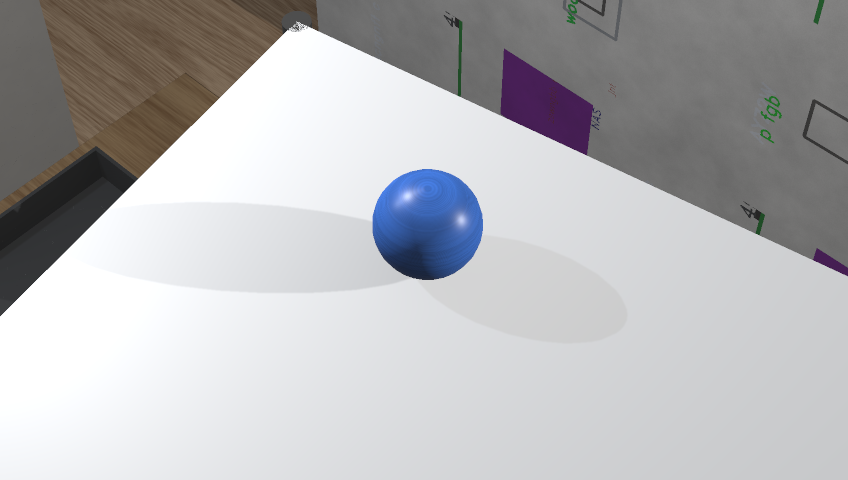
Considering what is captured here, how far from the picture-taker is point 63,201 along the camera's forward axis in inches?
49.87

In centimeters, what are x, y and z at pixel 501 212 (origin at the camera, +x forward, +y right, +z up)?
(56.7, 2.9, 1.0)

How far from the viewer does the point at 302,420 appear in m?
0.51

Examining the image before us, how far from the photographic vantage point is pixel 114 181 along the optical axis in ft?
4.18

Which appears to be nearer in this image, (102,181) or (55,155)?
(102,181)

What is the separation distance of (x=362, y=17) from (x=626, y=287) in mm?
934

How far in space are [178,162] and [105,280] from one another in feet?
0.20

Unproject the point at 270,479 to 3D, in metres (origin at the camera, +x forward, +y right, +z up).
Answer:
(0.497, -0.051, -0.079)

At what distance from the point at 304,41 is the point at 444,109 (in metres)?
0.07

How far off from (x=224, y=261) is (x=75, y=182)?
747mm

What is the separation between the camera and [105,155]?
1258 mm

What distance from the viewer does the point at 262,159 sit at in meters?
0.58

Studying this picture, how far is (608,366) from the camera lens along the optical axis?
0.52 m

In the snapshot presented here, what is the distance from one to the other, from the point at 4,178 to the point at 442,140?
1.17 meters

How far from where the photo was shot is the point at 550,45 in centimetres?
125.6

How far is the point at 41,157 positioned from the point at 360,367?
123.6 centimetres

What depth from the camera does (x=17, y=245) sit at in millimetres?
1242

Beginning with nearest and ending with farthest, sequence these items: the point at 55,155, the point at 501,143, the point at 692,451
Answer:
the point at 692,451 < the point at 501,143 < the point at 55,155

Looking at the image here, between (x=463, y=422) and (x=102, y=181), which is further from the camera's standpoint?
(x=102, y=181)

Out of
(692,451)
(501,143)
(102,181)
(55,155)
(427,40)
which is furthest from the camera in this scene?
(55,155)

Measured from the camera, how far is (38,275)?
122.3 centimetres

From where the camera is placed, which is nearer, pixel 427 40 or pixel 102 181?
pixel 102 181

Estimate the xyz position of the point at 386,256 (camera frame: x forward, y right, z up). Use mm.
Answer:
(531, -13, -6)
